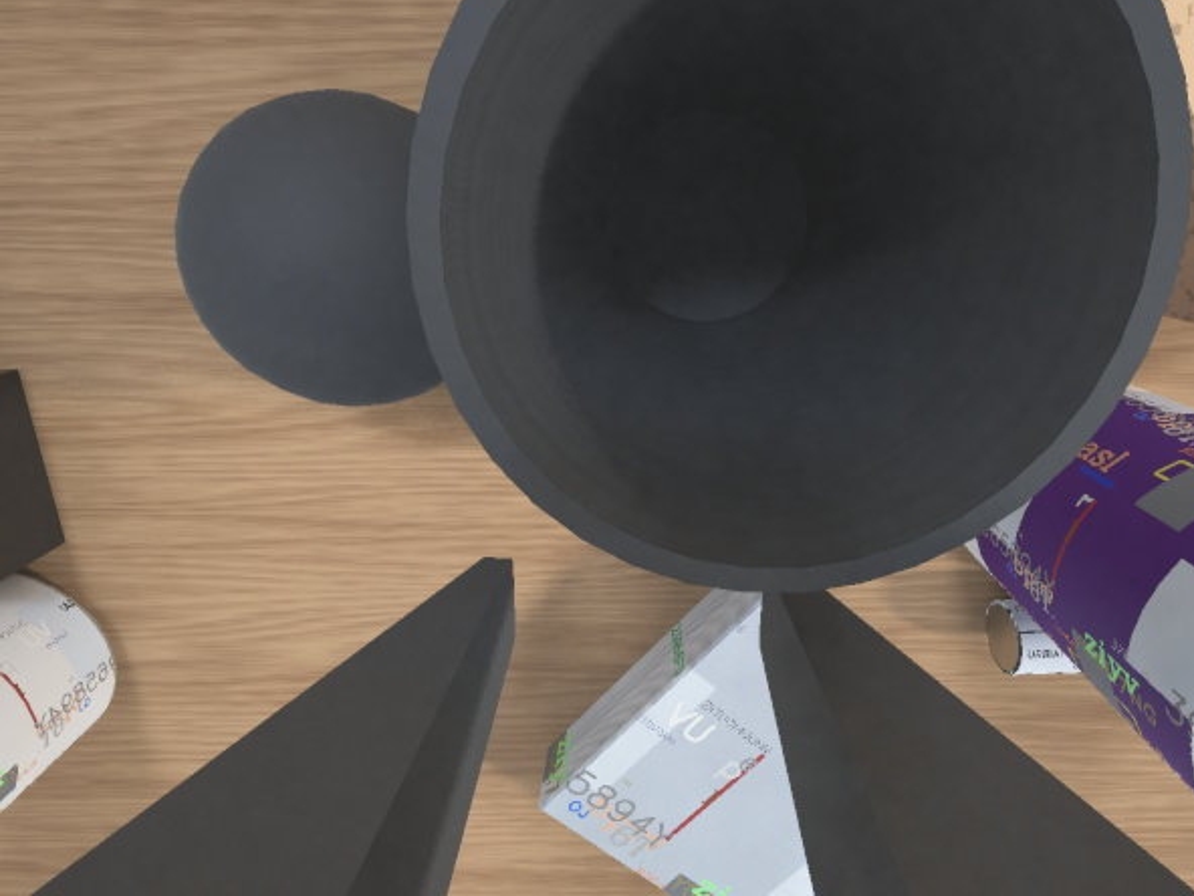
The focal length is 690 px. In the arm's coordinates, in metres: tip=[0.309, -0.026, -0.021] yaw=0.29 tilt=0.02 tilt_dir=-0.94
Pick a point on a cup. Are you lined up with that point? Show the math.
Cup: pixel (797, 231)
Where the gripper would land: (639, 480)
Gap right in the picture ≈ 0.034 m
Gap up in the picture ≈ 0.062 m
Picture right, in the arm's axes = (cos(yaw), sin(yaw)) = (cos(0.29), sin(0.29)) = (0.958, 0.286)
Picture up, in the arm's axes = (-sin(yaw), cos(yaw)) = (-0.286, 0.958)
Move = gap right × picture right + gap up × picture up = 0.034 × (0.958, 0.286) + 0.062 × (-0.286, 0.958) = (0.015, 0.069) m
New position = tip + move = (0.309, -0.026) + (0.015, 0.069) = (0.324, 0.043) m
Distance to move = √(0.015² + 0.069²) = 0.071 m
Lined up (within 0.02 m)? 0.071 ≥ 0.02, so no
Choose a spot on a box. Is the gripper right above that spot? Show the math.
Box: pixel (686, 763)
Where the gripper would land: (639, 480)
Gap right in the picture ≈ 0.013 m
Gap up in the picture ≈ -0.068 m
Picture right, in the arm's axes = (cos(yaw), sin(yaw)) = (cos(0.29), sin(0.29)) = (0.958, 0.286)
Picture up, in the arm's axes = (-sin(yaw), cos(yaw)) = (-0.286, 0.958)
Move = gap right × picture right + gap up × picture up = 0.013 × (0.958, 0.286) + (-0.068) × (-0.286, 0.958) = (0.032, -0.061) m
New position = tip + move = (0.309, -0.026) + (0.032, -0.061) = (0.341, -0.087) m
Distance to move = √(0.032² + (-0.061)²) = 0.069 m
Lined up (within 0.02 m)? 0.069 ≥ 0.02, so no
